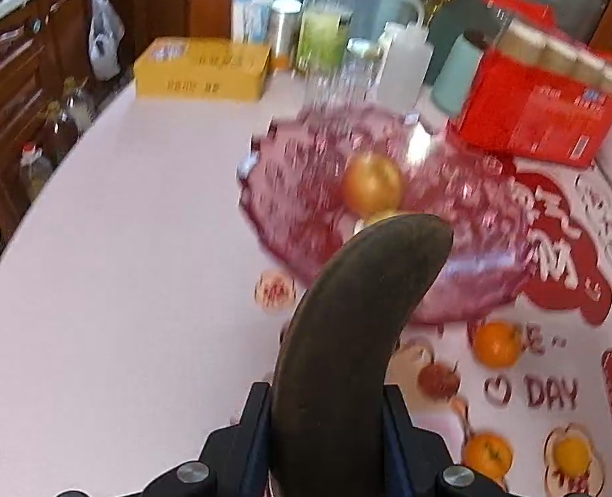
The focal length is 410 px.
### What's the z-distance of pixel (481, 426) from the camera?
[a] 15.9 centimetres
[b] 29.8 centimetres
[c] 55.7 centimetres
[b] 29.8 centimetres

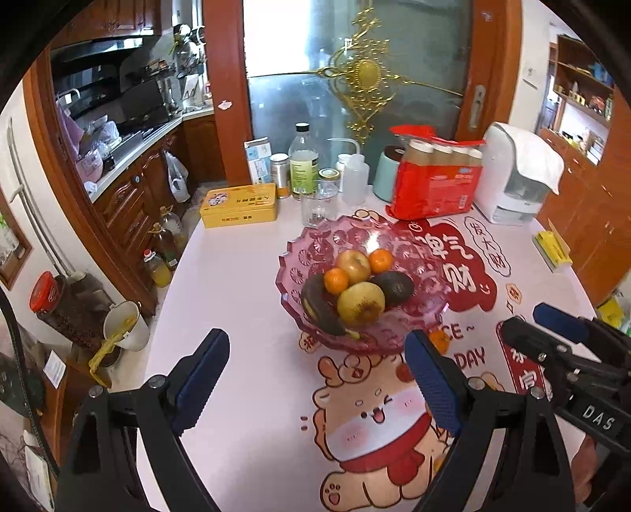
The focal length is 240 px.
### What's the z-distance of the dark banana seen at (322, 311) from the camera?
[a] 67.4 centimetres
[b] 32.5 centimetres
[b] 32.5 centimetres

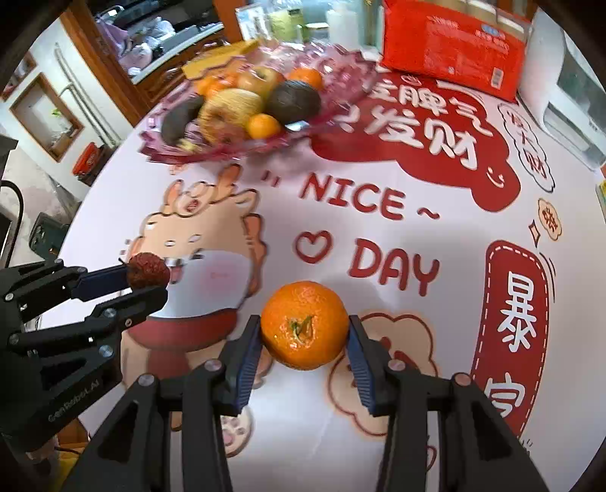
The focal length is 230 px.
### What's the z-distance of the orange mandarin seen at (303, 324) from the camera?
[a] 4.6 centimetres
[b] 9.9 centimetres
[b] 9.9 centimetres

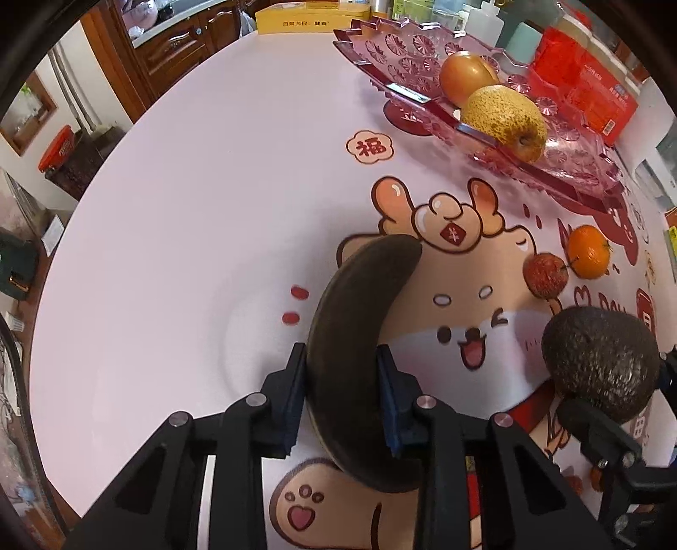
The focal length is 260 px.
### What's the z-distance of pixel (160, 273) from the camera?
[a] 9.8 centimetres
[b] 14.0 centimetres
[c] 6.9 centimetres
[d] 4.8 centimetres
[b] 14.0 centimetres

